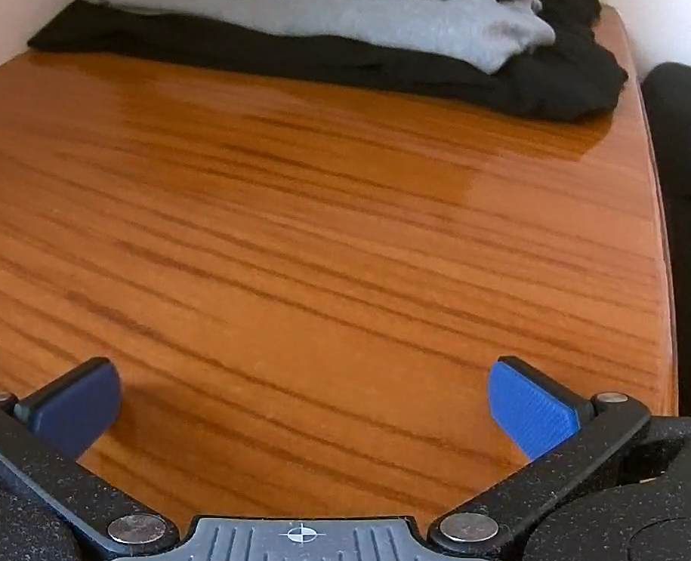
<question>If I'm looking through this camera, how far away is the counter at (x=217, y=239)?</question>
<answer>18.6 cm.</answer>
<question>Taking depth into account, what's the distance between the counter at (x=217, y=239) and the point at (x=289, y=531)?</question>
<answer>13.8 cm.</answer>
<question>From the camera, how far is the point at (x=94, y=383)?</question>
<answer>10.8 cm.</answer>
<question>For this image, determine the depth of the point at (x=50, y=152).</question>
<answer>22.7 cm.</answer>
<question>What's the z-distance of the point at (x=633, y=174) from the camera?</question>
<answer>23.4 cm.</answer>
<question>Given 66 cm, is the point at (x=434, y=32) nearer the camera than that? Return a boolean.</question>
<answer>True</answer>
